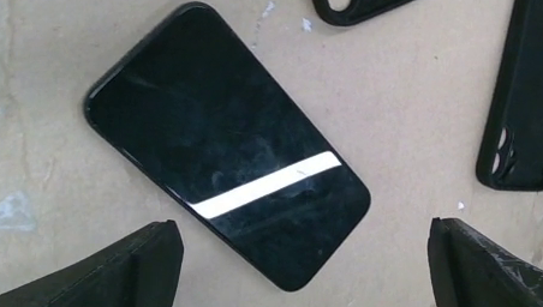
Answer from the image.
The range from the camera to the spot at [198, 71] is 9.0 inches.
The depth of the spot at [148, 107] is 8.8 inches.
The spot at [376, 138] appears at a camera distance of 11.3 inches.
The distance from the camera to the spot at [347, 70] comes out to 10.5 inches.
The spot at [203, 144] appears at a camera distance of 9.3 inches.
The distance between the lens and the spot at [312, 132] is 10.3 inches.
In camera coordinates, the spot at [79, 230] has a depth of 9.1 inches.
